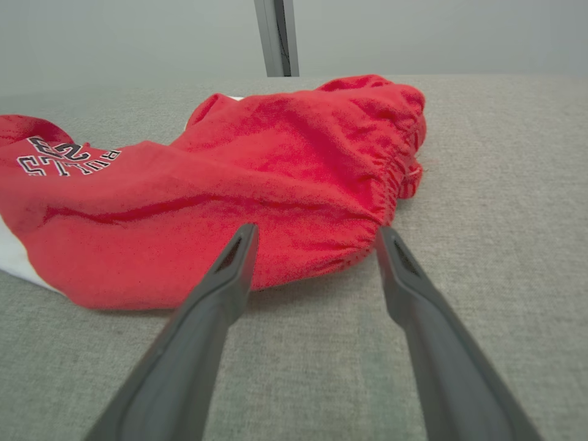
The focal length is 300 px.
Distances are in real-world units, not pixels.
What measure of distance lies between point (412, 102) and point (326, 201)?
0.227 feet

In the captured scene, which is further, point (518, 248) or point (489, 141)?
point (489, 141)

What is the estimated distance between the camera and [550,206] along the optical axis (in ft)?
0.51

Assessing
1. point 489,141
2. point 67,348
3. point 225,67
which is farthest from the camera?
point 225,67

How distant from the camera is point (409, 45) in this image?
22.00 inches

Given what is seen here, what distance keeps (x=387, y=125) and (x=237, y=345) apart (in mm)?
117

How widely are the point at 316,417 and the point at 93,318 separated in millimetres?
111

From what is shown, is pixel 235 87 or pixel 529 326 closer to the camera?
pixel 529 326

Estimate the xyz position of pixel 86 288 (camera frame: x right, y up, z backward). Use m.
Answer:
(-0.095, -0.031, -0.145)

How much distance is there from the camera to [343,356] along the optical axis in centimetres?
11.9

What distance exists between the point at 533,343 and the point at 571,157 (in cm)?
15.2

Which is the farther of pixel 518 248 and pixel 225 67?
pixel 225 67

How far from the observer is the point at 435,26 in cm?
52.8

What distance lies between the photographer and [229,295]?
3.25 inches

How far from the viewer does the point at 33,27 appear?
644mm

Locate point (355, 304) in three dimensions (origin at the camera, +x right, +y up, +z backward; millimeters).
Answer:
(27, -37, -132)

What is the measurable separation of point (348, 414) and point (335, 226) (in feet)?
0.23

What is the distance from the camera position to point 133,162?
18.2 cm

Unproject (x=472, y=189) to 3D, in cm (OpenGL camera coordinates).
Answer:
(10.8, 1.9, -17.2)

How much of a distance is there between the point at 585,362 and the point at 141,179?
21.0 centimetres

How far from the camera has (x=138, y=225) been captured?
0.15 metres

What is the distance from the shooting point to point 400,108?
134mm

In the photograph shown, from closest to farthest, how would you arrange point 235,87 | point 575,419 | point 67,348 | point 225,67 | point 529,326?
point 575,419, point 529,326, point 67,348, point 235,87, point 225,67
